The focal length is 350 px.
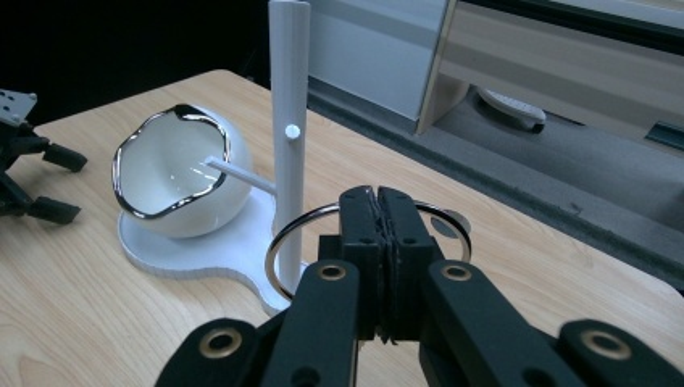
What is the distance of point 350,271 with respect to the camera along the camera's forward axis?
72 millimetres

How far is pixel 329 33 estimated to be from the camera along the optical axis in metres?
1.731

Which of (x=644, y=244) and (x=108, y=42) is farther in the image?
(x=644, y=244)

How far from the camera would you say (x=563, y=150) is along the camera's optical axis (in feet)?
5.698

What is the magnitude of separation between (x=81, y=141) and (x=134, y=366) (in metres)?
0.363

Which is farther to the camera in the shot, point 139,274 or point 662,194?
point 662,194

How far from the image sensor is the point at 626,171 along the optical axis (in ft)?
5.415

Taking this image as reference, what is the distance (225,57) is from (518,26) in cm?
122.9

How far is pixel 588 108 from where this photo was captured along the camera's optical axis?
124.4cm

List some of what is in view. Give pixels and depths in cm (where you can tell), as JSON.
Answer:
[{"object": "ring", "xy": [284, 234]}, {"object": "post", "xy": [289, 121]}, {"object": "thin peg", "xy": [233, 173], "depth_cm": 23.1}]

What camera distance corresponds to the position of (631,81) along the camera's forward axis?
1.132 m

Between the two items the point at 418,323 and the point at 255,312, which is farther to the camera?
the point at 255,312

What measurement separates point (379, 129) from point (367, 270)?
172.2 centimetres

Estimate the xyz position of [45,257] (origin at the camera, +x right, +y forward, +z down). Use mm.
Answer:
(-295, 348, 63)

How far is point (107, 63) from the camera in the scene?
1.228 m

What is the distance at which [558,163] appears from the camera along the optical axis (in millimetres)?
1650

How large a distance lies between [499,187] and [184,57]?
1.429m

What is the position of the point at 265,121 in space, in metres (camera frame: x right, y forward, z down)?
(-0.124, 0.577, -0.120)
